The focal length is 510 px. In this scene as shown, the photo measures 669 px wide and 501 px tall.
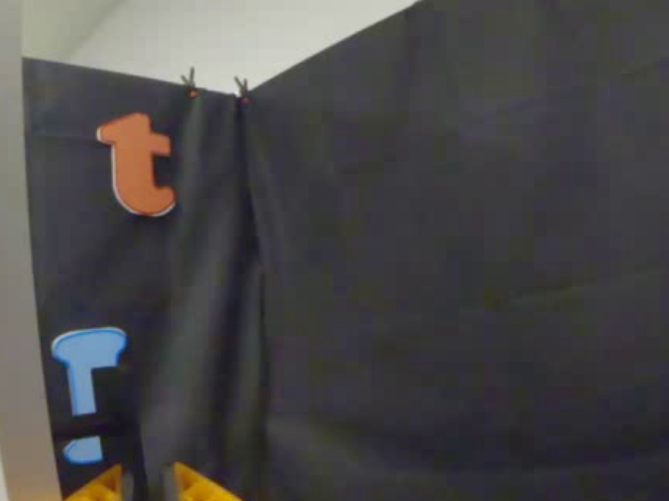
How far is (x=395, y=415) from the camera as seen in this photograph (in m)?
1.004

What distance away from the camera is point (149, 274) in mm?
1133

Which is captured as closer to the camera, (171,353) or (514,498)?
(514,498)

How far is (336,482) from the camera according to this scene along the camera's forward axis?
3.539 feet

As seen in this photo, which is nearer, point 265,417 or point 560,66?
point 560,66

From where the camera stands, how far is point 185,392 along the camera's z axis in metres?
1.121

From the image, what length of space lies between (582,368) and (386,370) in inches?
16.26

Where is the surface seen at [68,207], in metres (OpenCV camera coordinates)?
(-0.569, -0.114, 1.002)

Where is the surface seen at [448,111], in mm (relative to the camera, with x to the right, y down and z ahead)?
(236, -296, 948)

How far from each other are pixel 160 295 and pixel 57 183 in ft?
1.267

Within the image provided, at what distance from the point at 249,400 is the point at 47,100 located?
97.4cm

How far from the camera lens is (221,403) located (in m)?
1.186

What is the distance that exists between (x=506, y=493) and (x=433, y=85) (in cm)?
88.1

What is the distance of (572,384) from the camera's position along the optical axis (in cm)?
78.8

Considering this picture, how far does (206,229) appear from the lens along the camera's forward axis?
1251 mm

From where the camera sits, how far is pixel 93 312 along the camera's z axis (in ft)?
3.325

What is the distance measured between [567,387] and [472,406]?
0.645ft

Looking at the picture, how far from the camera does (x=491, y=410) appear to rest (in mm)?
879

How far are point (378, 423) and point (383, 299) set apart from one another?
29.4 cm

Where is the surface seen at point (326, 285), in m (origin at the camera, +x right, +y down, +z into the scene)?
(-0.016, 0.088, 1.142)
